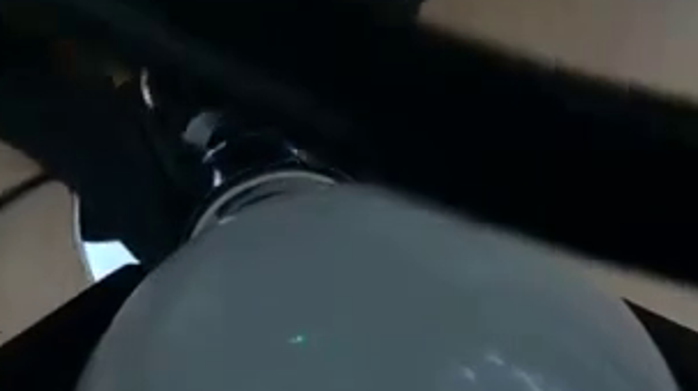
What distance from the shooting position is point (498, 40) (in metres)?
0.204

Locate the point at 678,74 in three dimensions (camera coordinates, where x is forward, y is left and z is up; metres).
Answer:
(0.211, -0.088, 0.033)

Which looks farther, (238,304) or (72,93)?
(72,93)

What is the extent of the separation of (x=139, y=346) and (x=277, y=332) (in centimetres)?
1.3

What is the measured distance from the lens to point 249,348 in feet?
0.207

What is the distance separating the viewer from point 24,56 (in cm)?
11.1

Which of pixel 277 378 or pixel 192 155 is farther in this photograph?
pixel 192 155

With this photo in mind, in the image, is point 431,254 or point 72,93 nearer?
point 431,254

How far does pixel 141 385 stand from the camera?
0.208 ft

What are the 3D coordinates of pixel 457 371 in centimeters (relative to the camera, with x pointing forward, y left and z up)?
(6.3, -0.9, -1.4)

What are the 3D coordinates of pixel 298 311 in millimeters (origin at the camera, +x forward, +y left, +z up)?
(65, 5, -10)

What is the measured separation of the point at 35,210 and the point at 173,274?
0.476 ft

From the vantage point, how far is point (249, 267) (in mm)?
68

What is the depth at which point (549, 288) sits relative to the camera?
7.0 cm

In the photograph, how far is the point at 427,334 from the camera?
64 mm

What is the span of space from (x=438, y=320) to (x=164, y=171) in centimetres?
8.7

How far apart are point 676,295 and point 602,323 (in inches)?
6.57

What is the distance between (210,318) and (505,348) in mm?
25

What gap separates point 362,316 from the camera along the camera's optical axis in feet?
0.212

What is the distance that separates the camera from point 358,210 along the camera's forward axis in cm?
7.1
